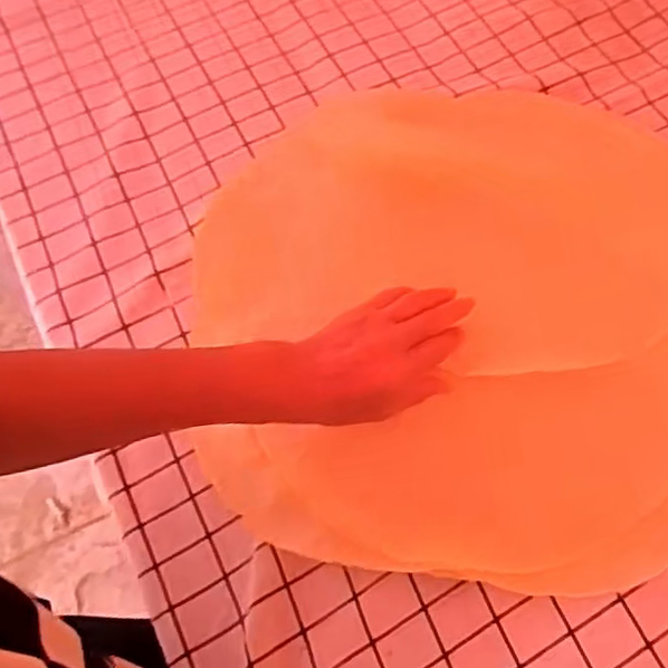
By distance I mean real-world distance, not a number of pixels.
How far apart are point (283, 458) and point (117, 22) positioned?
57.8 centimetres

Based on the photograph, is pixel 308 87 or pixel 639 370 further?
pixel 308 87

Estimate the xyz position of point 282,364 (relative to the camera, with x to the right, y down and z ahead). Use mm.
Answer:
(-30, 21, 476)

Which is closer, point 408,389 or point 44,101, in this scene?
point 408,389

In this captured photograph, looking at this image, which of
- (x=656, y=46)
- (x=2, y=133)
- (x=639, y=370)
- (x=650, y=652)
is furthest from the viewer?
(x=2, y=133)

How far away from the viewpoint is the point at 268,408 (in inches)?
18.83

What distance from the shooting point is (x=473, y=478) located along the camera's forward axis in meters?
0.498

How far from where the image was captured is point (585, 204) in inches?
22.55

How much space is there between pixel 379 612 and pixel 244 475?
5.58 inches

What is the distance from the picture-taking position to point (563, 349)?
0.537 metres

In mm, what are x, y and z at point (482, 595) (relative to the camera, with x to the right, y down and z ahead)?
(105, 184, 491)

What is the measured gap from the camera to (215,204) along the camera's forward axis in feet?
2.262

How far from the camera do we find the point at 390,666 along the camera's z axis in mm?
483

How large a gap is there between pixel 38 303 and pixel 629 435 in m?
0.517

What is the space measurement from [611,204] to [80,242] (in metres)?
0.478

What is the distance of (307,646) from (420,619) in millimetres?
79

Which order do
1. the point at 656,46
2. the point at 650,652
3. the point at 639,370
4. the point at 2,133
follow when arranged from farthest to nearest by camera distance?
the point at 2,133, the point at 656,46, the point at 639,370, the point at 650,652

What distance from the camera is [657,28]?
728 mm

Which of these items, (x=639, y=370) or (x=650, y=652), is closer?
(x=650, y=652)

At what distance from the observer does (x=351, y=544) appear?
0.497m

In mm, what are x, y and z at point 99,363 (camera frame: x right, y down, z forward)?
(-137, 19, 468)

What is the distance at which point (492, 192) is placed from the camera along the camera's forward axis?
58.8 cm

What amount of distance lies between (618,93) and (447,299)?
33.9cm
